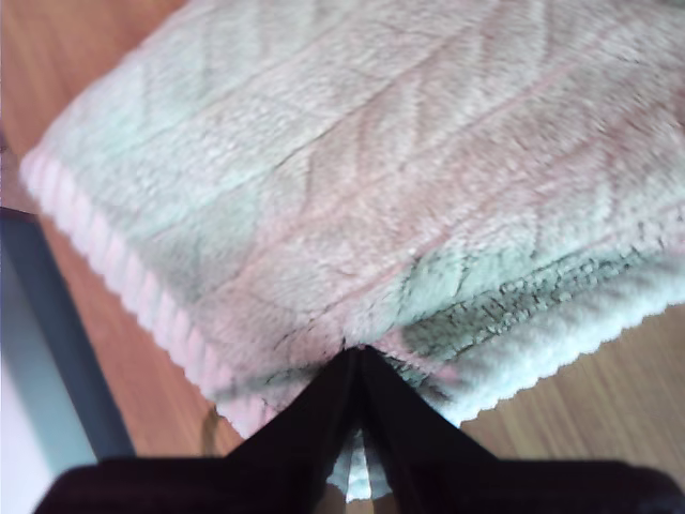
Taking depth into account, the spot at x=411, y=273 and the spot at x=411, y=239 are 0.9 cm apart.
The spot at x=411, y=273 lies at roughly 12.3 cm from the camera.
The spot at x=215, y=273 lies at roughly 13.5 cm from the camera.
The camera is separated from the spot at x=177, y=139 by 13.7 cm.
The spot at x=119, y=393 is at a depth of 14.7 cm.
